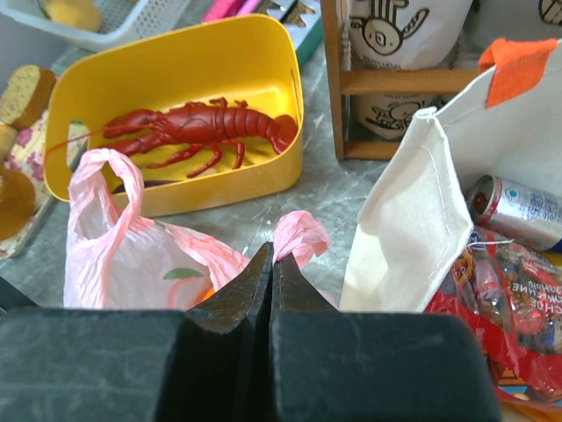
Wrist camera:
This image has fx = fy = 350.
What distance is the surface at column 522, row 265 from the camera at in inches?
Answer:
11.0 in
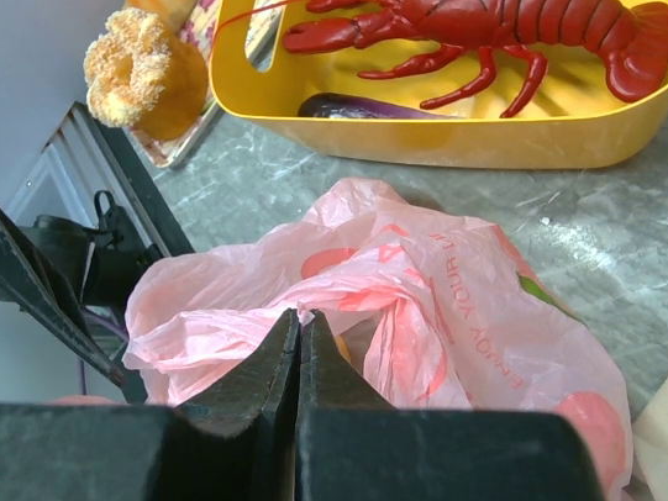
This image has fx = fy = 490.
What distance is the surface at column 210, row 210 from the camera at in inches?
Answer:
19.9 in
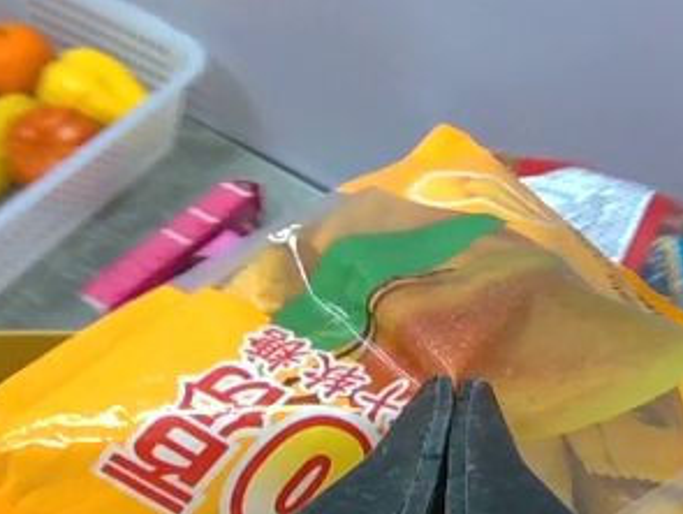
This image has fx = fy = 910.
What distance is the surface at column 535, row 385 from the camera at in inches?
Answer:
6.5 in
